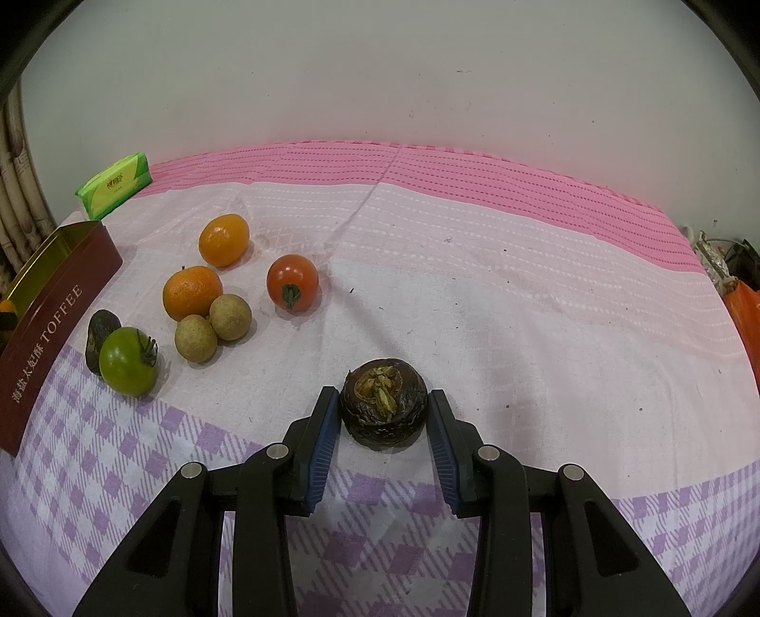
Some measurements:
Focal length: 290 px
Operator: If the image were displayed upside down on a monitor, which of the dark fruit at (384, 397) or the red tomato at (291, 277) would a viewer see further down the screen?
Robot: the red tomato
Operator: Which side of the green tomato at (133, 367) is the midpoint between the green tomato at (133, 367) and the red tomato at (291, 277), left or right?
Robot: right
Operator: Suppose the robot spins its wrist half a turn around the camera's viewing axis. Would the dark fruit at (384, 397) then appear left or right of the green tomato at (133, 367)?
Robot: left
